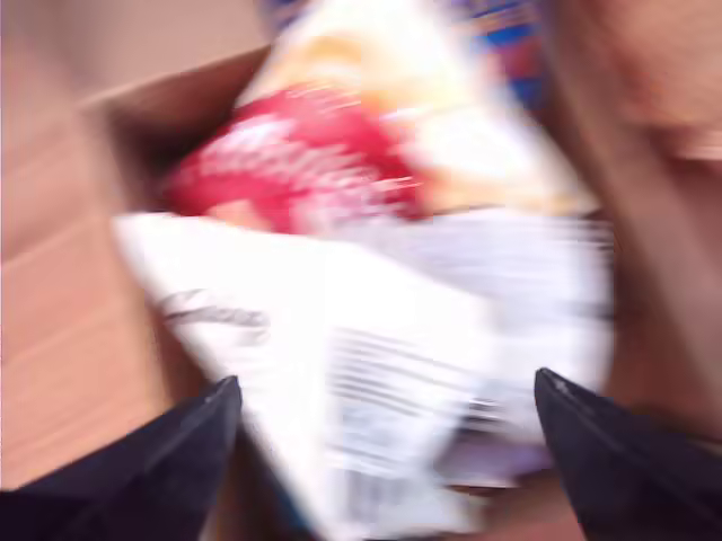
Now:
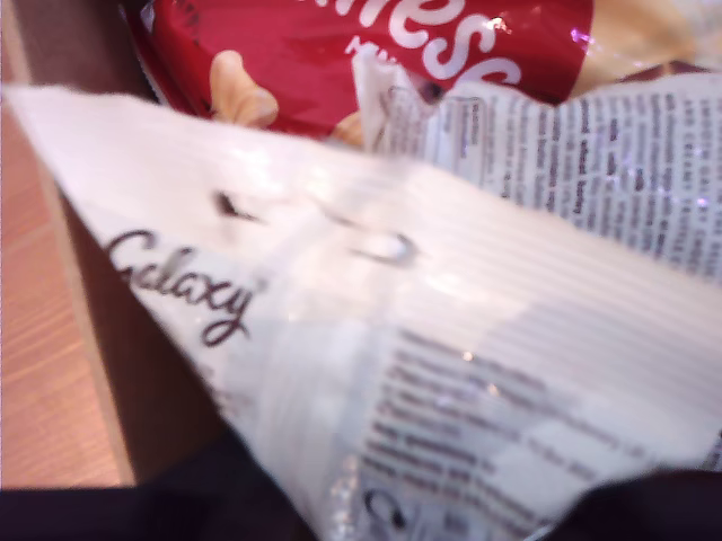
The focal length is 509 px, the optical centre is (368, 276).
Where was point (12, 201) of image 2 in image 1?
[31, 313]
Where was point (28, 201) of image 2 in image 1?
[44, 312]
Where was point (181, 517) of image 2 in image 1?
on the gripper
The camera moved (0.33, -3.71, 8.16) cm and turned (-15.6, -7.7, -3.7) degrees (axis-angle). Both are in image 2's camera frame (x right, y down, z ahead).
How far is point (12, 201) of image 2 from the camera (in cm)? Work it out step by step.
Match in image 1: (31, 313)
Lens distortion: small
With the camera's turn undone = (31, 313) rotated by (15.6, 7.7, 3.7) degrees = (119, 157)
Parallax in x = 119 - 12 = 107 px
Pixels from centre = 119 - 368 = -249 px
Depth = (focal length × move right - pixels from centre × move ahead) / parallax = (509 × 0.33 - (-249) × 8.16) / 107 = (167.97 - (-2031.84)) / 107 = 2199.81 / 107 = 20.6 cm
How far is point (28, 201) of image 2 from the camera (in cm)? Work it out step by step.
Match in image 1: (44, 312)
Lens distortion: small
With the camera's turn undone = (44, 312) rotated by (15.6, 7.7, 3.7) degrees = (130, 156)
Parallax in x = 130 - 28 = 102 px
Pixels from centre = 130 - 368 = -238 px
Depth = (focal length × move right - pixels from centre × move ahead) / parallax = (509 × 0.33 - (-238) × 8.16) / 102 = (167.97 - (-1942.08)) / 102 = 2110.05 / 102 = 20.7 cm
